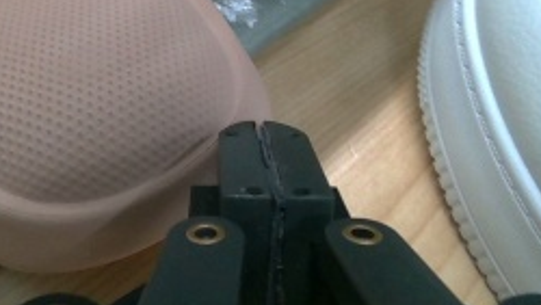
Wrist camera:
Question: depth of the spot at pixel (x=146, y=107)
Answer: Around 108 mm.

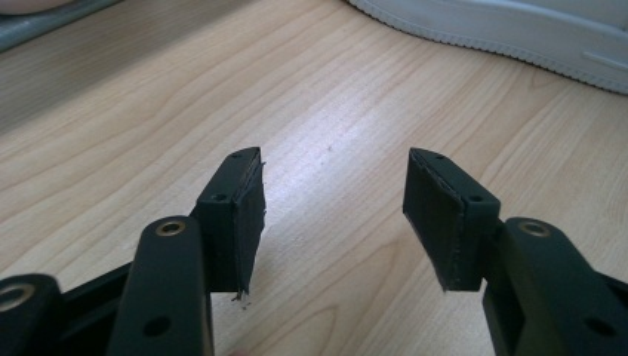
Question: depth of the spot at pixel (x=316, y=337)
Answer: Around 126 mm.

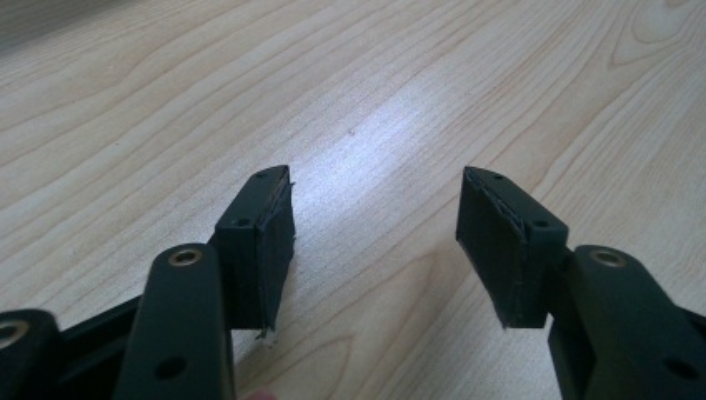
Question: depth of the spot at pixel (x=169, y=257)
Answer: Around 71 mm.

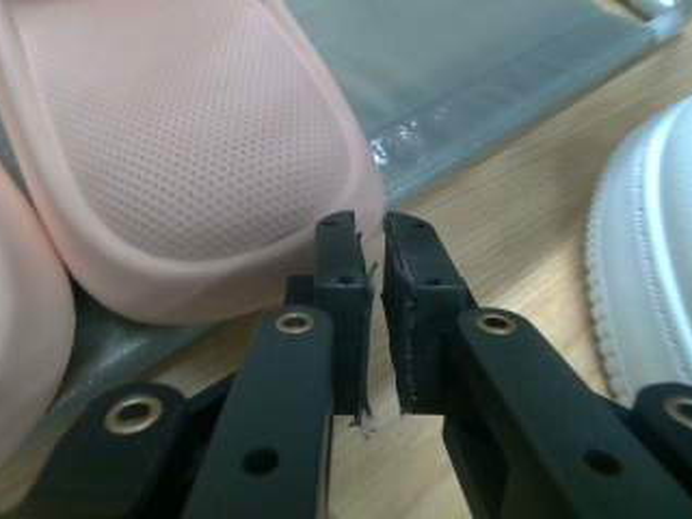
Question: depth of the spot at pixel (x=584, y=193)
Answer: Around 174 mm.

